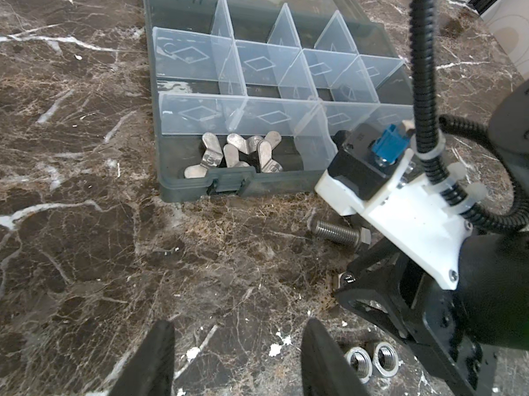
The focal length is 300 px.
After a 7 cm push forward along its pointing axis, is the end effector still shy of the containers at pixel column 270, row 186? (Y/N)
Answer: Y
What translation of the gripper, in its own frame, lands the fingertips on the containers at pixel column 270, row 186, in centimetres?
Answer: 2.8 cm to the right, then 4.0 cm down, then 15.8 cm forward
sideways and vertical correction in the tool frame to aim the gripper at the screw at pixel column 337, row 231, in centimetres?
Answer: 9.2 cm to the right, then 8.4 cm down
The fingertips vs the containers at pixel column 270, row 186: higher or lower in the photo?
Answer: lower
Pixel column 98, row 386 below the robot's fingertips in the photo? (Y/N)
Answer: Y
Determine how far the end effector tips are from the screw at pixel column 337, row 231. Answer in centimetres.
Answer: 20.1 cm
